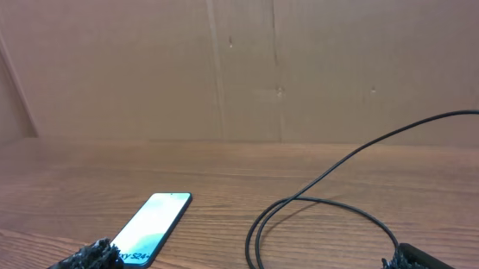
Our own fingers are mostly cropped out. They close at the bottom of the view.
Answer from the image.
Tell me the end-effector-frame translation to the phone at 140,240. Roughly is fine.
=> 16 cm to the left, 19 cm down, 22 cm forward
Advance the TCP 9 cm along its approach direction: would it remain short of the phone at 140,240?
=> Yes
